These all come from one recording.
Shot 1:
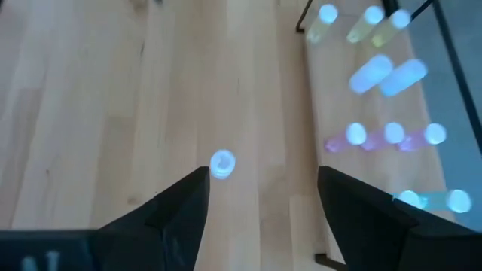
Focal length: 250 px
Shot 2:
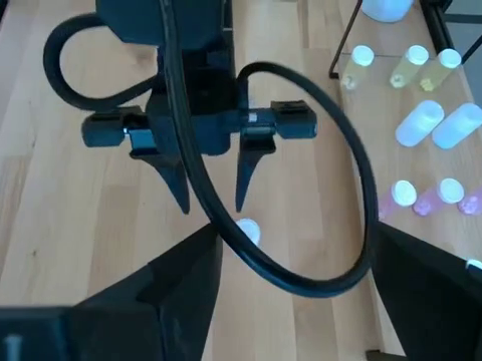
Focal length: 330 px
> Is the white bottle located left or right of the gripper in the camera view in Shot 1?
right
